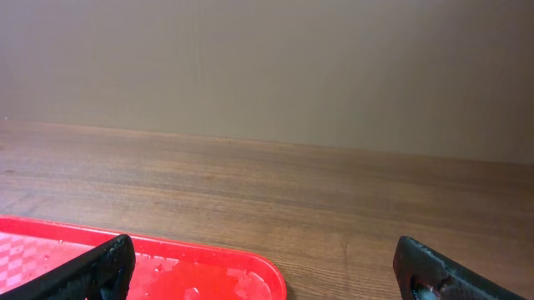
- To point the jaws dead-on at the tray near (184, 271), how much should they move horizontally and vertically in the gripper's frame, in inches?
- 3.5 in left, then 6.9 in down
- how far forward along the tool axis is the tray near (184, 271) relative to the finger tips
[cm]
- About 14.2 cm
